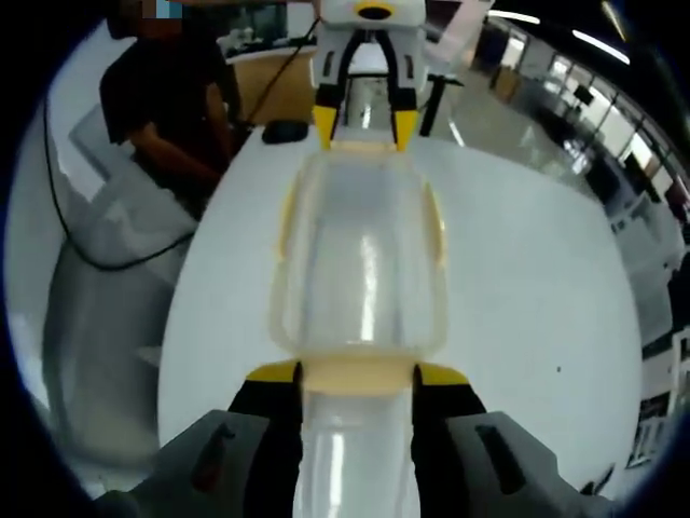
### What is the distance between the camera and the spot at pixel x=470, y=373? I need it in millimetres. Roughly is fine. Say it as you would aloud.
two hundred twenty-seven millimetres

### What's farther from the viewpoint: the spot at pixel x=192, y=305 or the spot at pixel x=194, y=399?
the spot at pixel x=192, y=305

### I need to know if the spot at pixel x=307, y=449 is closer than 400 millimetres to the camera.
yes

### Next, the distance between the spot at pixel x=192, y=305 and the spot at pixel x=534, y=297. I need it in millimetres. Roughly is fine. Say it as you would aloud.
four hundred ninety-eight millimetres

### For the log: distance between the spot at pixel x=470, y=373 and the spot at pixel x=491, y=310? I need it in millimetres. Roughly is fine. Say it as you would aloud.
ninety-one millimetres

### Is the spot at pixel x=534, y=297 in front of the spot at pixel x=178, y=303, as seen from the camera?
no

